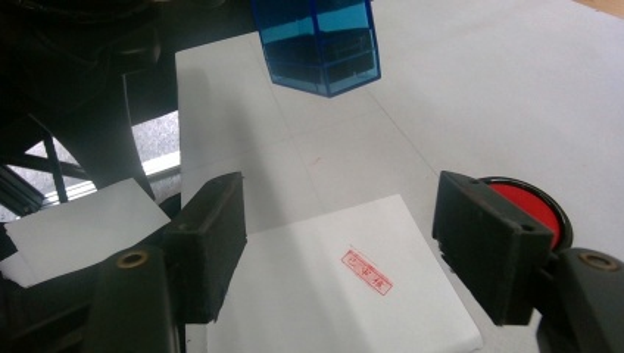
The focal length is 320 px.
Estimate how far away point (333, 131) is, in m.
0.296
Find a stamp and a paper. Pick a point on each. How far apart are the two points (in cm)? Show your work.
Stamp: at (356, 262), depth ≈ 20.7 cm
Paper: at (72, 234), depth ≈ 27.0 cm
Offset across the image ≈ 23.2 cm
Depth offset = 27.0 - 20.7 = 6.3 cm
Total distance = sqrt(offset across the image^2 + depth offset^2) = sqrt(23.2^2 + 6.3^2) = 24.0 cm
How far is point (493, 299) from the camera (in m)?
0.075
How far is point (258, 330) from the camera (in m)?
0.188
